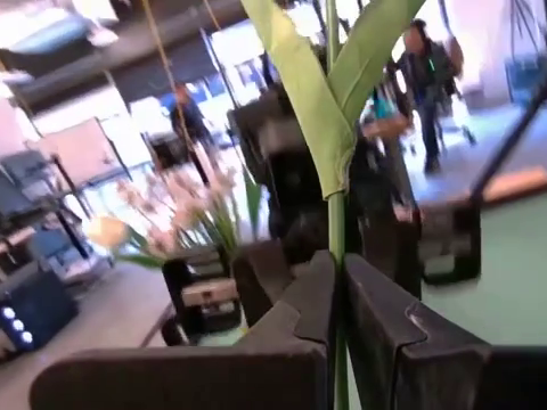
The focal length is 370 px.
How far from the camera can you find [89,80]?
183.54 inches

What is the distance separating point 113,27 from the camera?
4402mm

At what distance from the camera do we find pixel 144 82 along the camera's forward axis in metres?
4.591

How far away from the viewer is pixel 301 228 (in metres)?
0.214

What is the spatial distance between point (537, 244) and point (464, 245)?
44.3 cm

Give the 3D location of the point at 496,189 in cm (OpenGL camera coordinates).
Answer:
(45.2, 3.1, -71.0)

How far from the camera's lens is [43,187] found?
144.25 inches

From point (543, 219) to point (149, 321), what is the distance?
267.3 cm

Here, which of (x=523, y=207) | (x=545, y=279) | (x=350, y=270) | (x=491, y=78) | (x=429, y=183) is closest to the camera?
(x=350, y=270)

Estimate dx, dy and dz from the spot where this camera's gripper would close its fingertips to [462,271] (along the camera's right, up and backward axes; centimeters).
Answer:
(9.3, -2.0, -10.1)

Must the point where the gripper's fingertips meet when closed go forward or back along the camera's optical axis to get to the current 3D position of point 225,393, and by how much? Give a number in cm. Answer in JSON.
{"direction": "back", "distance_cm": 7.1}

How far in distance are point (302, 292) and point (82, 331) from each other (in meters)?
3.452

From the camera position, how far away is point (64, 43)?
455.6 cm

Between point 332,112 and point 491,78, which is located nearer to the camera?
point 332,112

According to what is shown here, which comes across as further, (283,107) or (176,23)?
(176,23)

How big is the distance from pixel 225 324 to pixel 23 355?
3572mm

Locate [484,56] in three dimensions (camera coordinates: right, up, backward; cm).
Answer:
(247.9, 174.7, -412.1)

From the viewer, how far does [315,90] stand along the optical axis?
0.107m

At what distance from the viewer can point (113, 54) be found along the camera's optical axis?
14.854 feet

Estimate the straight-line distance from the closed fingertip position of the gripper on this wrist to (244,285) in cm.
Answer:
9.6

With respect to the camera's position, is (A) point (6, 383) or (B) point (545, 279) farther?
(A) point (6, 383)

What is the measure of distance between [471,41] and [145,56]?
3816 millimetres

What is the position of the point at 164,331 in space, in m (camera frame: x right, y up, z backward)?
(-0.206, -0.242, -0.719)

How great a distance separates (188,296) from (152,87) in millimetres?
4823

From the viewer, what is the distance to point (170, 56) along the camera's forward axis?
444.7cm

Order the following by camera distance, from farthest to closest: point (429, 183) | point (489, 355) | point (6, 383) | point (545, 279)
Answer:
point (429, 183) → point (6, 383) → point (545, 279) → point (489, 355)

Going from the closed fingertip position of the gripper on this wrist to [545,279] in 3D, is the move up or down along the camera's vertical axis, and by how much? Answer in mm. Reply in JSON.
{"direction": "down", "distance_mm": 81}
